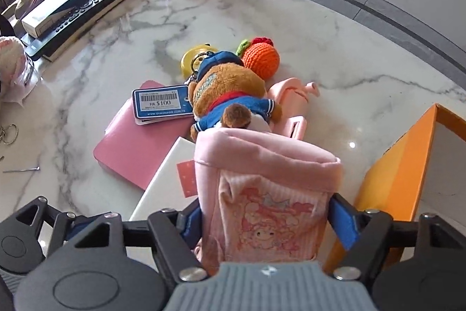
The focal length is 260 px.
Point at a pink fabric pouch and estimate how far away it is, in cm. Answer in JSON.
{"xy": [272, 201], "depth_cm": 11.0}
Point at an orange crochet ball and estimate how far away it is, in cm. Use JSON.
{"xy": [259, 59], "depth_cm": 26.4}
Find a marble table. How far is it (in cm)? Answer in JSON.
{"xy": [310, 33], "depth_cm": 35.5}
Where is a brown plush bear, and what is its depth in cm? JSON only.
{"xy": [230, 96], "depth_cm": 20.8}
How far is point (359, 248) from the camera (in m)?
0.067
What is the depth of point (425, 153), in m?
0.137
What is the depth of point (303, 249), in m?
0.112
